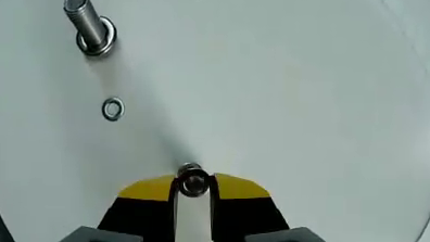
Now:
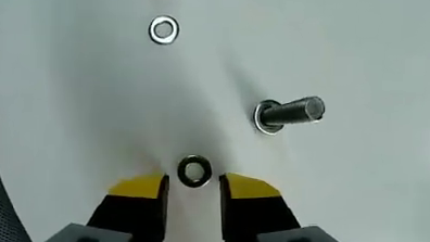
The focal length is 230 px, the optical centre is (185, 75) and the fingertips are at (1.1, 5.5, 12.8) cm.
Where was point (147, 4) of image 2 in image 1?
[99, 87]
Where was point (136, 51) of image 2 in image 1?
[93, 126]
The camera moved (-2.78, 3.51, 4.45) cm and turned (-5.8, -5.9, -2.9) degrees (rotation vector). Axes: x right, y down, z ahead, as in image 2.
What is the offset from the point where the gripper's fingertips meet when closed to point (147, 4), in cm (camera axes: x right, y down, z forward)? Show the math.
Match in image 1: (99, 87)
Lens distortion: small
Corrected for the turn = (99, 87) rotated by (5.8, 5.9, 2.9) degrees = (125, 60)
Parallax in y = 60 − 4 = 56 px
Pixels from centre = 60 − 75 = -15 px
Depth = (focal length × move down − pixels from centre × move ahead) ÷ parallax = (230 × 3.51 − (-15) × 4.45) ÷ 56 = (807.3 − (-66.75)) ÷ 56 = 874.05 ÷ 56 = 15.6 cm
Right of the camera ≈ -2.7 cm
Down from the camera ≈ -5.0 cm
Offset = (right, down, depth) − fingertips = (-2.7, -5.0, 15.6) − (1.1, 5.5, 12.8) = (-3.8, -10.5, 2.8) cm
If I closed now, would that point be between the fingertips? no
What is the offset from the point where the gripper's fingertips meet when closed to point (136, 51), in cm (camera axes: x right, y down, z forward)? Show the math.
Match in image 1: (93, 126)
Lens distortion: too large to triangulate
Depth ≈ 14.0 cm
Right of the camera = (x − centre x) × depth ÷ focal length = (136 − 185) × 14.0 ÷ 230 = -3.0 cm
Down from the camera = (y − centre y) × depth ÷ focal length = (51 − 75) × 14.0 ÷ 230 = -1.5 cm
Offset = (right, down, depth) − fingertips = (-3.0, -1.5, 14.0) − (1.1, 5.5, 12.8) = (-4.1, -7.0, 1.2) cm
If I closed now, would that point be between the fingertips? no
